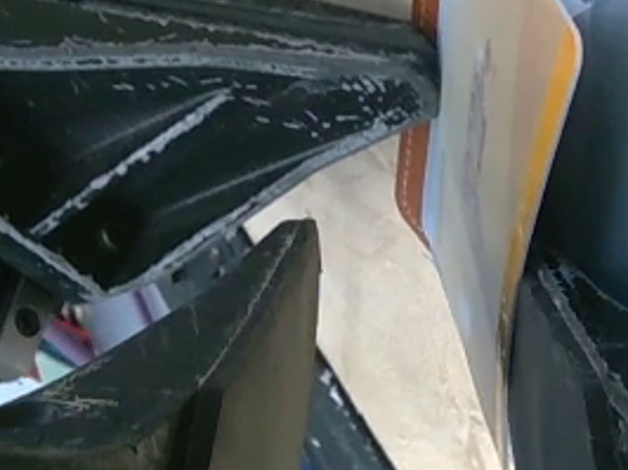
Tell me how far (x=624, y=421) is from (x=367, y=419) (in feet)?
0.721

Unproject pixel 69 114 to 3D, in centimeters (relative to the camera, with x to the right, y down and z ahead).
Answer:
(-4.4, -2.2, 17.2)

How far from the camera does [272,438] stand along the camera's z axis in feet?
0.361

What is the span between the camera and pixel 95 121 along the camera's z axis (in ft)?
0.568

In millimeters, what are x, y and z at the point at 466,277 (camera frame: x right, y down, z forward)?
(27, 7, 162)

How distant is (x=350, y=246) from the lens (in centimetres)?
25.0

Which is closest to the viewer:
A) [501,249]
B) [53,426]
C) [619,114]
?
[53,426]

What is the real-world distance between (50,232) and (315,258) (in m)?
0.059

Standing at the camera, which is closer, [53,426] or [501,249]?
[53,426]

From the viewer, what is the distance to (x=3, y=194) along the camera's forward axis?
174mm

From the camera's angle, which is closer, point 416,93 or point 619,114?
point 619,114

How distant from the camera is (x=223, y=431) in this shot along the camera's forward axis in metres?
0.083

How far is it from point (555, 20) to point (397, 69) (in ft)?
0.182

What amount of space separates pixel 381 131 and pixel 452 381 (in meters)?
0.077

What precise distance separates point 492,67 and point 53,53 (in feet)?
0.230

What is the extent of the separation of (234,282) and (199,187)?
2.88 inches

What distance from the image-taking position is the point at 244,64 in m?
0.159

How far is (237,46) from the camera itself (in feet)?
0.516

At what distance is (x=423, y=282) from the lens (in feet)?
0.710

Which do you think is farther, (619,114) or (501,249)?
(501,249)

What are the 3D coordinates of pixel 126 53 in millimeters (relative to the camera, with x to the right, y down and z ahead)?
(-31, -30, 154)

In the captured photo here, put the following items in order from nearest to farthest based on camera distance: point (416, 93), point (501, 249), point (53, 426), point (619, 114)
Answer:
1. point (53, 426)
2. point (619, 114)
3. point (501, 249)
4. point (416, 93)

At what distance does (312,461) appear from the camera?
34.2 cm
